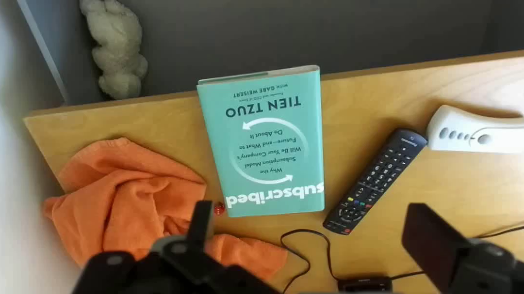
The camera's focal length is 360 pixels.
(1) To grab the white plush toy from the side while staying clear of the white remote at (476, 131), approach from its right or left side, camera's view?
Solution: Left.
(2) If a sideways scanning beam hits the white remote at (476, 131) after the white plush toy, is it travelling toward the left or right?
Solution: Right.
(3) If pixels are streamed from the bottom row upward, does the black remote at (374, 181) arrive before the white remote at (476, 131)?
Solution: Yes.
